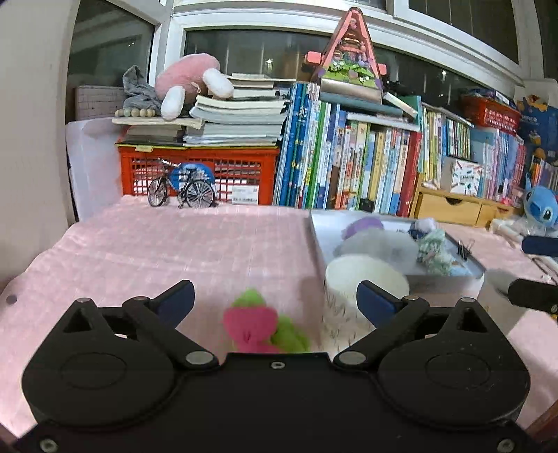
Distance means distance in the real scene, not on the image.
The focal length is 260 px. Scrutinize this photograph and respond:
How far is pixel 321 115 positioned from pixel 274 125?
0.396 ft

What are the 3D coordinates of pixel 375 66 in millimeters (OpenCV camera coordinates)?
(259, -404, 568)

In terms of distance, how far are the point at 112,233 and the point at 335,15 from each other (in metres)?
0.81

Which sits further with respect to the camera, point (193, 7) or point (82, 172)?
point (193, 7)

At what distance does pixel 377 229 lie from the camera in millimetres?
380

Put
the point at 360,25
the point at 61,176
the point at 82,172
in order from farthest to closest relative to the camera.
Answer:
the point at 360,25
the point at 82,172
the point at 61,176

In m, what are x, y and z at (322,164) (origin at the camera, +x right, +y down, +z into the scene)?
(0.107, -0.129, 0.602)

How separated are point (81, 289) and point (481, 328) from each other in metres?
0.38

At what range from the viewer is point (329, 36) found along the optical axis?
25.32 inches

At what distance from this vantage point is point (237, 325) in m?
0.18

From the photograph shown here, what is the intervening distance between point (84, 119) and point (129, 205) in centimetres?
22.4

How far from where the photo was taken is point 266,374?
2.15 inches

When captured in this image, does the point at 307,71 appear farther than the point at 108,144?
Yes

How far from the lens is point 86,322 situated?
0.224 ft

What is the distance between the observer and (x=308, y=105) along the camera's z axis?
0.53 m

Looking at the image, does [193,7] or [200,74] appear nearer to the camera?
[200,74]

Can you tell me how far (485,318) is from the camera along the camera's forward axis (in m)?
0.07

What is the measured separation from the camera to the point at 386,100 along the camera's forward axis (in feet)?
1.83

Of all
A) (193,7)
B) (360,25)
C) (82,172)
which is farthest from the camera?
(193,7)

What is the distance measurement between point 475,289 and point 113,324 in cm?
46.3

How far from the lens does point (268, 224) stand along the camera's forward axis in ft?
1.65

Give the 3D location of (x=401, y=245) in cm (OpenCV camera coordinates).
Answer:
(19.0, 4.1, 36.8)

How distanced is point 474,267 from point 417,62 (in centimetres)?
74.9
